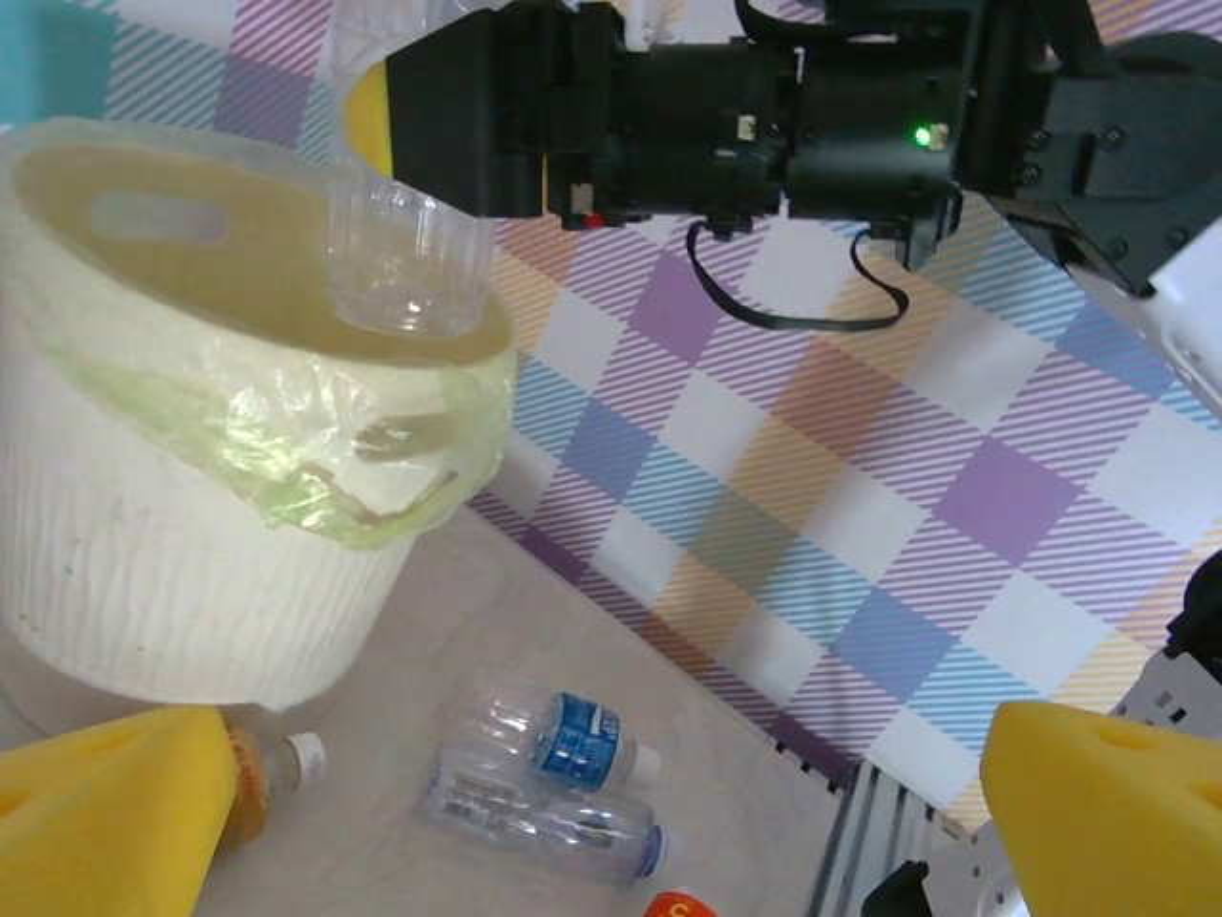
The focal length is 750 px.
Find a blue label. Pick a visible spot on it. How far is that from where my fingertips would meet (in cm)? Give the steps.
Where the fingertips would meet: pixel (606, 745), depth: about 9.3 cm
Blue label: pixel (579, 746), depth: about 53.0 cm
Forward = object depth - fingertip depth = 53.0 - 9.3 = 43.7 cm
Right of the fingertips: about -1.5 cm
Down from the fingertips: about 16.7 cm
Distance = sqrt(forward^2 + right^2 + down^2) = sqrt(43.7^2 + (-1.5)^2 + 16.7^2) = 46.8 cm
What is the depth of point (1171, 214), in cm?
23.1
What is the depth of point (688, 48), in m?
0.241
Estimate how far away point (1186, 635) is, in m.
0.353
